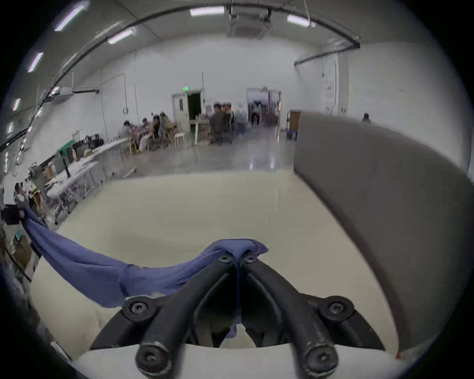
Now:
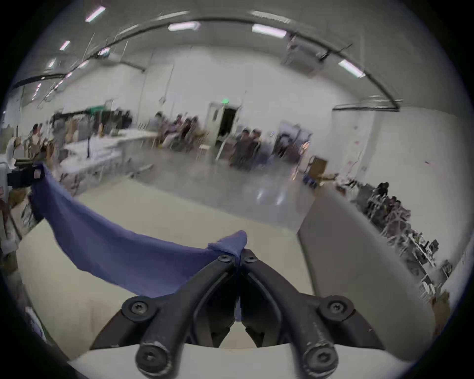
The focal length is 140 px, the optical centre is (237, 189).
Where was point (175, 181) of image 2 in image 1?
[162, 174]
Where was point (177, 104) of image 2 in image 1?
[140, 108]
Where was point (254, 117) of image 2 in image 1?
[219, 94]
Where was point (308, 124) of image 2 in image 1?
[275, 84]
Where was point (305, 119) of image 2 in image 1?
[270, 80]
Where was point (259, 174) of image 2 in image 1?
[242, 143]
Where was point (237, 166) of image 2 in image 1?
[218, 142]
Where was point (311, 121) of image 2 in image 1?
[277, 80]
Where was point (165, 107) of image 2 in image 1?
[131, 116]
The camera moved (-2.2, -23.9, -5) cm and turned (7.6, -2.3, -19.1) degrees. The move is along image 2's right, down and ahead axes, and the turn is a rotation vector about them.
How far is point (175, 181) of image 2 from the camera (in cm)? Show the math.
In image 1: (162, 174)
Lens distortion: too large to triangulate
Depth ≈ 260.9 cm
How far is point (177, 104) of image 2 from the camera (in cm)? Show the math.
In image 1: (140, 108)
Lens distortion: too large to triangulate
Depth ≈ 590.3 cm
